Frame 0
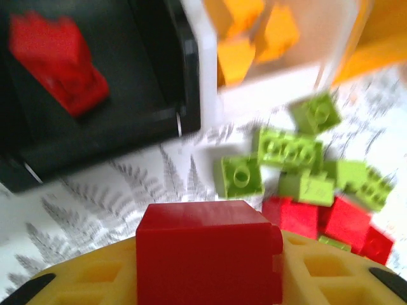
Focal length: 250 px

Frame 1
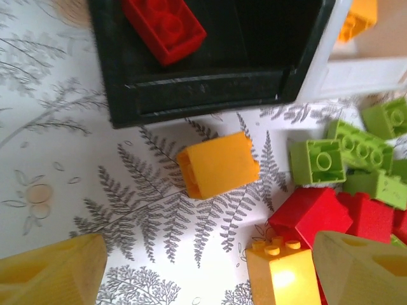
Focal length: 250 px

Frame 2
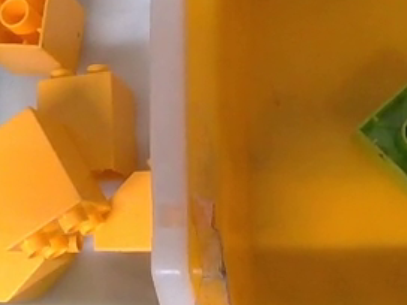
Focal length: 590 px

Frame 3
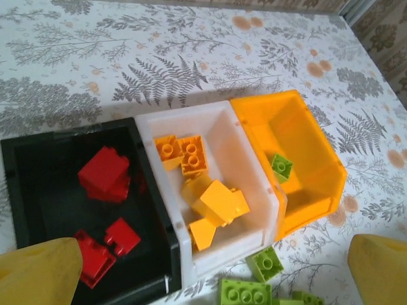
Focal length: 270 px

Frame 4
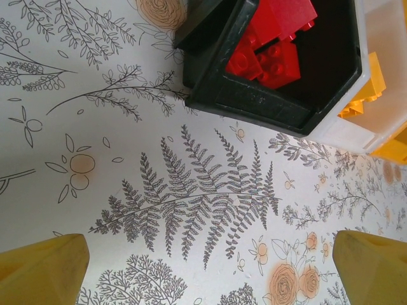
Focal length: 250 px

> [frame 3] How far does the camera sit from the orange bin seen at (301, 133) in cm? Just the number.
39.1
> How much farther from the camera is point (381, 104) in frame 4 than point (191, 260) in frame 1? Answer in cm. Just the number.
10.7
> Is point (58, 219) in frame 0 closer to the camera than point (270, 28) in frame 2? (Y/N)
Y
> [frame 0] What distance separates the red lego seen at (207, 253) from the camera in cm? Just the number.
6.3
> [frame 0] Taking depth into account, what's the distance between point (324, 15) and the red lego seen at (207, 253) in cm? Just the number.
20.2
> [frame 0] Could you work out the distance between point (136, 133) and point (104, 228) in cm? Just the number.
7.6
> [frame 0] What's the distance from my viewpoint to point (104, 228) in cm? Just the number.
17.9
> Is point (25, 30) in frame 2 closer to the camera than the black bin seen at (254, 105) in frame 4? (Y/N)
N
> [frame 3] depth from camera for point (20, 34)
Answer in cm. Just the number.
37.7
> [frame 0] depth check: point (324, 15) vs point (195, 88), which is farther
point (324, 15)
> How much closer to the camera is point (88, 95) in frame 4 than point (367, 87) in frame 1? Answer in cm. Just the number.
4.5
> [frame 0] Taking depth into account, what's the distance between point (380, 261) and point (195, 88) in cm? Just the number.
21.6
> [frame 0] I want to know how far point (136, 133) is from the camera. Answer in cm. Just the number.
16.0
